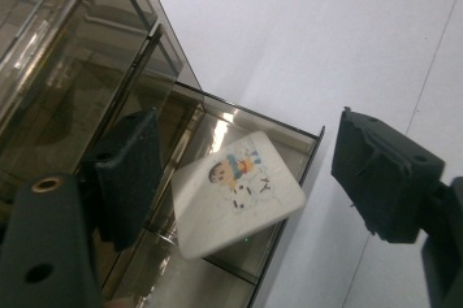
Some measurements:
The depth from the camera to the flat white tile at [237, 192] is 13.7 cm.
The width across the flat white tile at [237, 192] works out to 6.2 cm.
